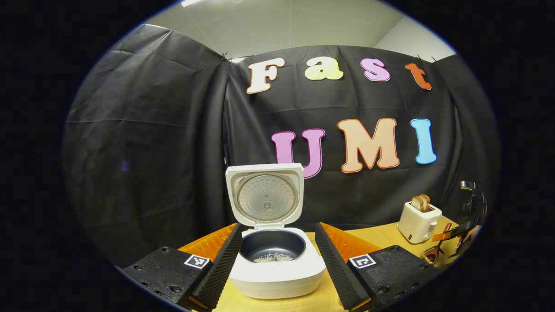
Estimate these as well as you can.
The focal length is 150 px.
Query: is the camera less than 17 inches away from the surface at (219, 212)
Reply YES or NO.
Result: NO.
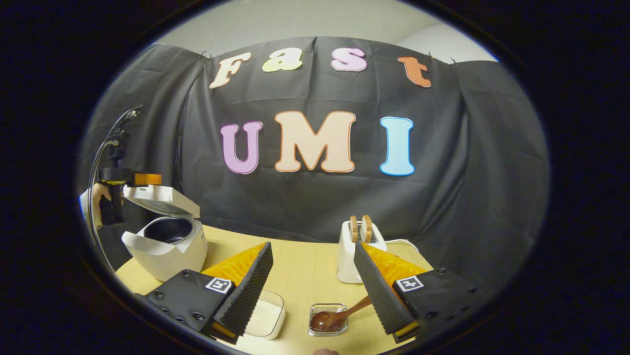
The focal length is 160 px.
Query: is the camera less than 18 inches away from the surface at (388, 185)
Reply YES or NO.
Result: NO.
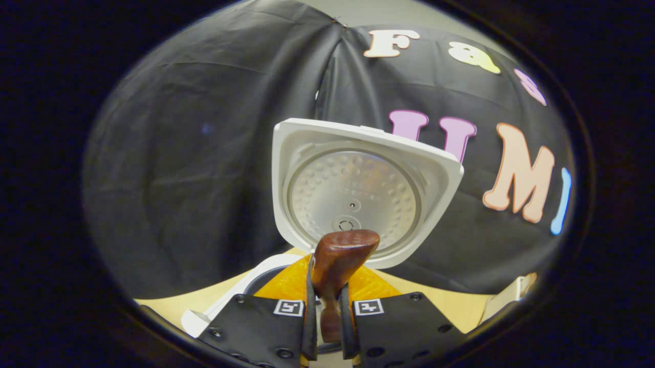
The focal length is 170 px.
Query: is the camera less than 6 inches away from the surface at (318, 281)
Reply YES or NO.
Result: YES.
